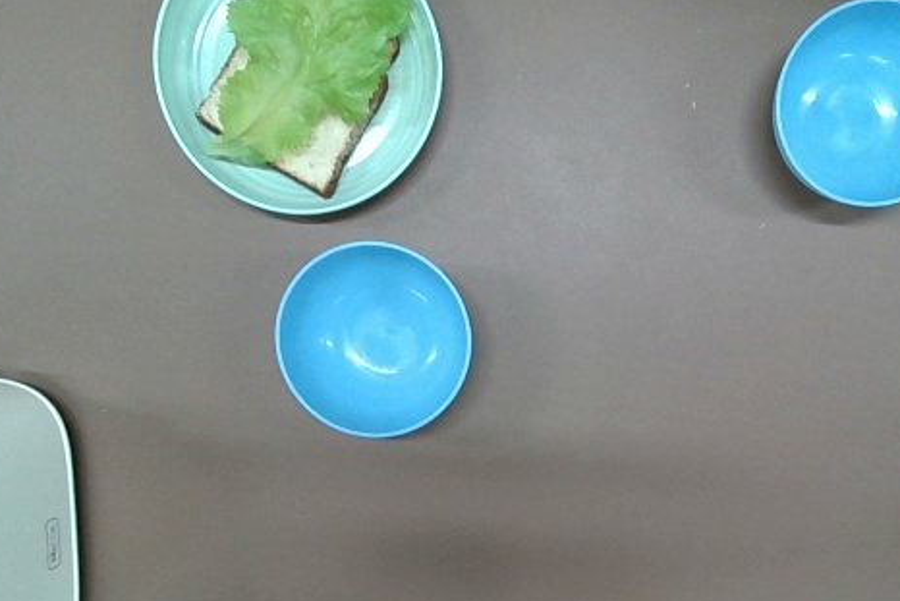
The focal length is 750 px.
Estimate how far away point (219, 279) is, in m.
0.560
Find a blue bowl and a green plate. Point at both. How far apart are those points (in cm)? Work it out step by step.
Blue bowl: pixel (871, 111), depth ≈ 53.7 cm
Green plate: pixel (194, 43), depth ≈ 52.6 cm
Difference across the image ≈ 48.7 cm
Depth difference = 53.7 - 52.6 = 1.1 cm
Straight-line distance = √(difference across the image² + depth difference²) = √(48.7² + 1.1²) = 48.7 cm
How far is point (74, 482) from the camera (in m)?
0.578
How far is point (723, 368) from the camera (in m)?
0.572
